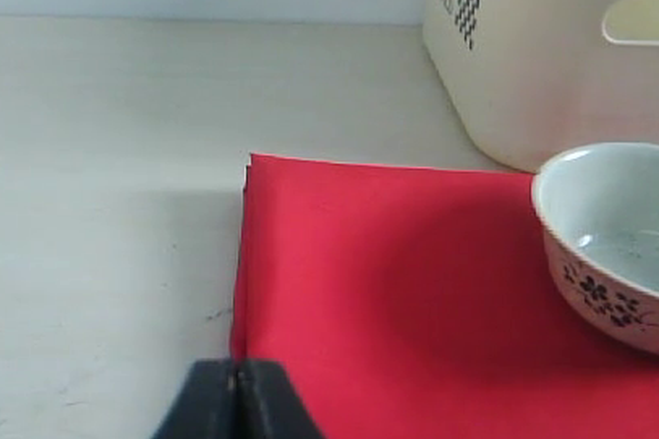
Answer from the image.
Find the bowl and give the pixel. (Use "can't see it" if it's out of view.) Answer: x=651, y=243
how far is the bin located at x=595, y=15 off the gripper centerline, left or right, in cm? (Use "can't see it" if it's out of view.) Answer: 18.1 to the right
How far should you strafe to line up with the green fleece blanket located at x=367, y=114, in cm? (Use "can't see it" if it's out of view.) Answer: can't see it
